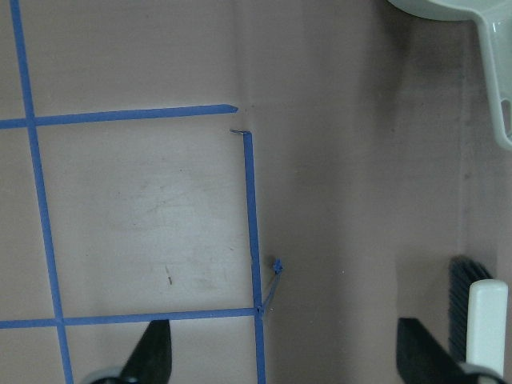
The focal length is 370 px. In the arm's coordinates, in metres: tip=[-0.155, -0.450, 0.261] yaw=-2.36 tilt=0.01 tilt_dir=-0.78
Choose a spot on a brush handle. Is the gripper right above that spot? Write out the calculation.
Brush handle: pixel (488, 294)
Spot straight below the gripper: (270, 218)
Offset right in the image: about 0.219 m
Offset up in the image: about -0.073 m
Image right, in the arm's axes = (cos(yaw), sin(yaw)) = (cos(-2.36), sin(-2.36)) = (-0.710, -0.704)
Image up, in the arm's axes = (-sin(yaw), cos(yaw)) = (0.704, -0.710)
Move = offset right * image right + offset up * image up = 0.219 * (-0.710, -0.704) + (-0.073) * (0.704, -0.710) = (-0.207, -0.102) m
Goal = tip + move = (-0.155, -0.450) + (-0.207, -0.102) = (-0.362, -0.552) m
Distance to move = sqrt((-0.207)^2 + (-0.102)^2) = 0.231 m
Lined up (within 0.02 m)? 0.231 >= 0.02, so no
